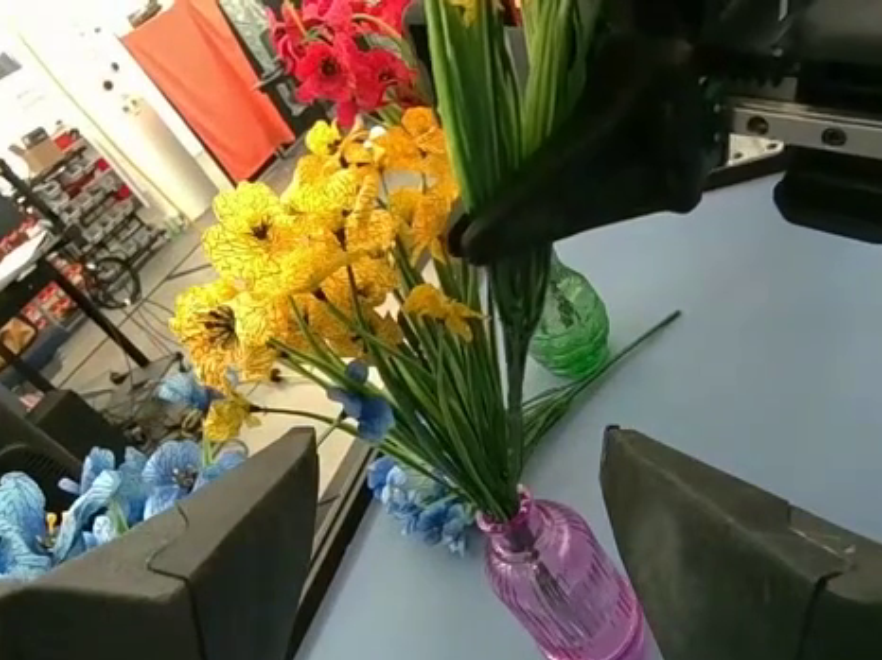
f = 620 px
Trimming the image upward from its lower edge, which of the pink vase at pixel (559,583) or the green vase at pixel (566,348) is the first to be trimmed off?
the pink vase
If a grayscale depth render shows close things white and distant things black, which would be whiter, the pink vase at pixel (559,583) or the green vase at pixel (566,348)?
the pink vase
